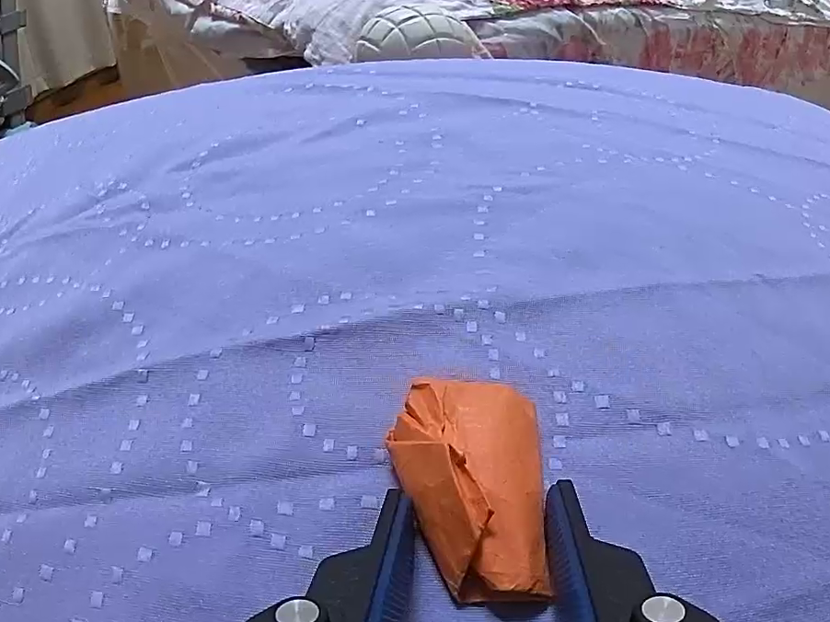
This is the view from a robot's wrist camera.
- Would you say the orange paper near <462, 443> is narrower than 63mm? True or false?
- True.
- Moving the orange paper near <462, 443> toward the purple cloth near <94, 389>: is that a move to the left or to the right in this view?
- Left.
